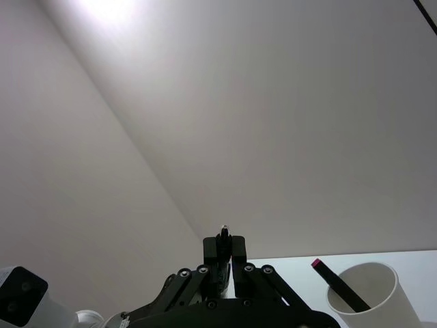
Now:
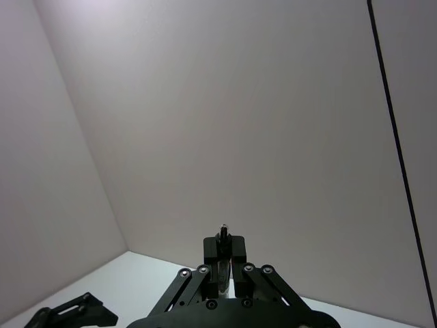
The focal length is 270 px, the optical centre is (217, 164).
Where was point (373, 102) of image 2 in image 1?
[405, 29]
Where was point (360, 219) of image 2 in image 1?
[434, 149]
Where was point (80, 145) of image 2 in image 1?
[149, 176]
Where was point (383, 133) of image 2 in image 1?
[426, 54]
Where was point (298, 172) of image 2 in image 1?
[353, 126]
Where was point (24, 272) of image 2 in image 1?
[135, 295]
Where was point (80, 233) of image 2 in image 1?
[170, 252]
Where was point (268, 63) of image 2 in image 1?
[291, 37]
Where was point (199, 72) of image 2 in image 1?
[231, 71]
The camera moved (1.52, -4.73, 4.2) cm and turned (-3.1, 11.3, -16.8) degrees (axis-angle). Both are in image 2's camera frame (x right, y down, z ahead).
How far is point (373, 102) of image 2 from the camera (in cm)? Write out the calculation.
In image 1: (405, 29)
Lens distortion: small
Corrected for the turn = (405, 29) rotated by (3.1, -11.3, 16.8) degrees = (367, 75)
Disparity in y = 75 − 102 = -27 px
Pixels from centre = 75 − 164 = -89 px
Depth = (focal length × move down − pixels from centre × move ahead) / disparity = (270 × (-4.73) − (-89) × 4.2) / (-27) = (-1277.1 − (-373.8)) / (-27) = -903.3 / (-27) = 33.5 cm
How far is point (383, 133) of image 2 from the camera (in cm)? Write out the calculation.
In image 1: (426, 54)
Lens distortion: small
Corrected for the turn = (426, 54) rotated by (3.1, -11.3, 16.8) degrees = (375, 103)
Disparity in y = 103 − 133 = -30 px
Pixels from centre = 103 − 164 = -61 px
Depth = (focal length × move down − pixels from centre × move ahead) / disparity = (270 × (-4.73) − (-61) × 4.2) / (-30) = (-1277.1 − (-256.2)) / (-30) = -1020.9 / (-30) = 34.0 cm
